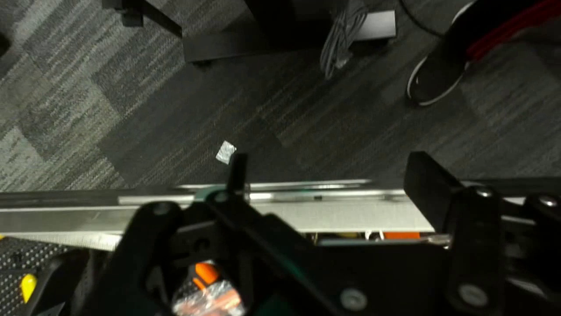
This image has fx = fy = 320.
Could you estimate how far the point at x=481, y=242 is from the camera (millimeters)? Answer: roughly 83 mm
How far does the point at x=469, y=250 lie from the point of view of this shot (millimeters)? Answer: roughly 80 mm
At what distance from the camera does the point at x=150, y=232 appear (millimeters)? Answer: roughly 95 mm
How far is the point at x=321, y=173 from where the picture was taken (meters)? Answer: roughly 1.003 m
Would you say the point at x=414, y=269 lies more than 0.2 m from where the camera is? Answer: no
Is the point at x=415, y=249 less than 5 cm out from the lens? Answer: no
